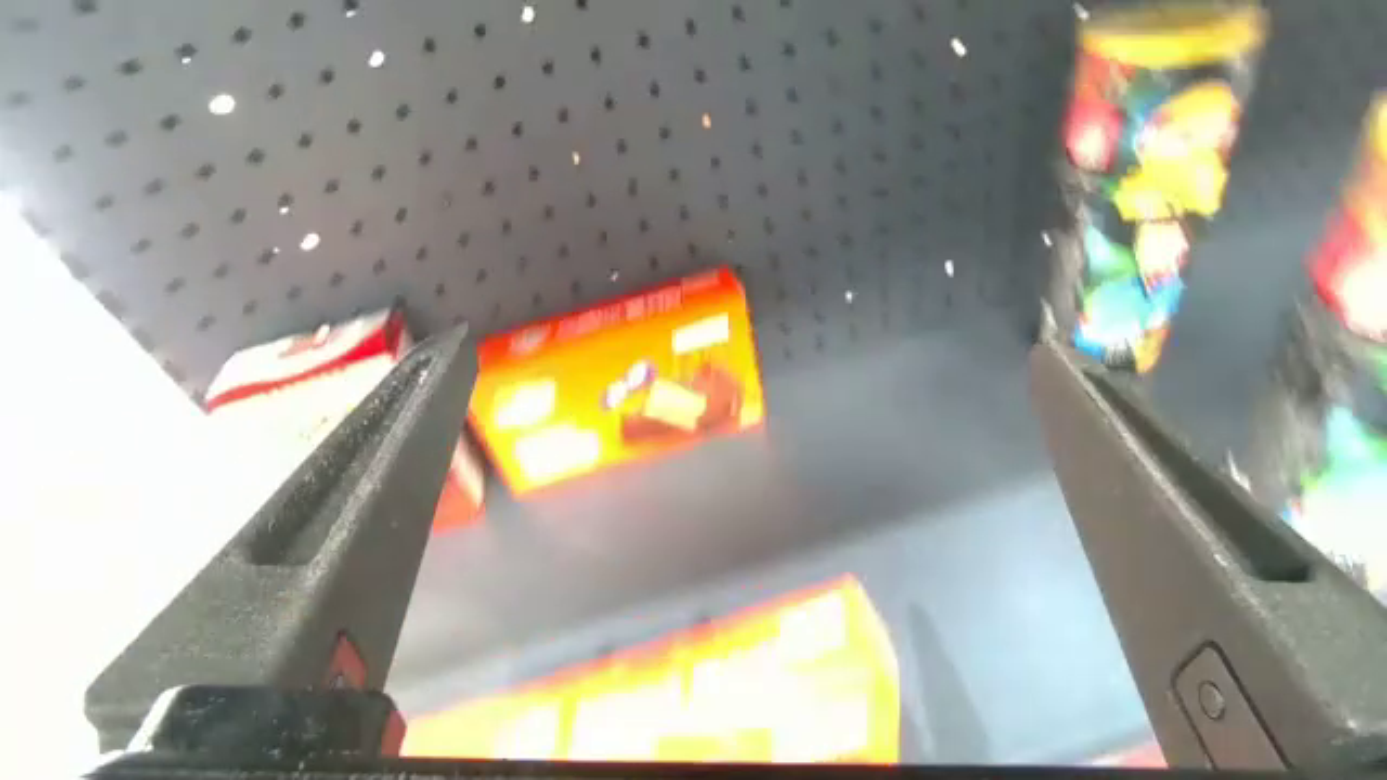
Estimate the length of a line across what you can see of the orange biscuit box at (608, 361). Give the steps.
True span ≈ 10.0 cm
Opposite edges: (593, 307), (637, 457)
Span in the image = √((637 - 593)² + (457 - 307)²) = 156 px
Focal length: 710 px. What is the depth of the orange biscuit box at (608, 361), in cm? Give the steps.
Depth = focal length × true span / span in the image = 710 × 10.0 / 156 = 45.5 cm
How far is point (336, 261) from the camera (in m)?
0.357
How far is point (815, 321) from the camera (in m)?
0.479
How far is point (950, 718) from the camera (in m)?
0.312
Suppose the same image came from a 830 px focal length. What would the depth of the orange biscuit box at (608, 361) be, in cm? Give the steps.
Depth = focal length × true span / span in the image = 830 × 10.0 / 156 = 53.2 cm
